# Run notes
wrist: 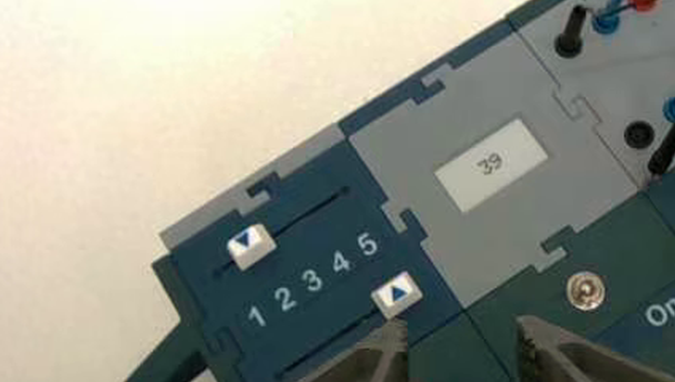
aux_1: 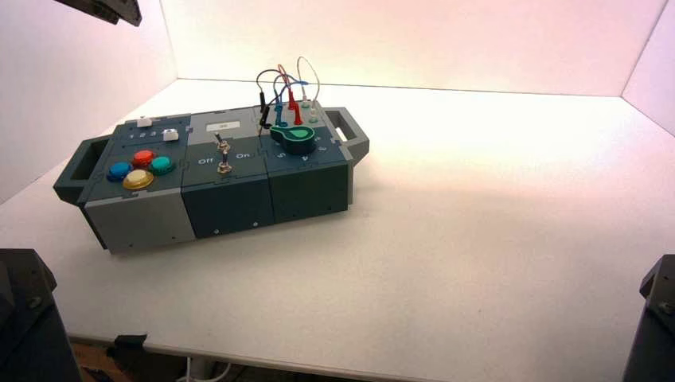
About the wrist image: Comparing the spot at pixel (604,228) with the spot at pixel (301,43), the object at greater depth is the spot at pixel (301,43).
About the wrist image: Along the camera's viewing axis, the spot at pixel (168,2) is 47.2 centimeters out.
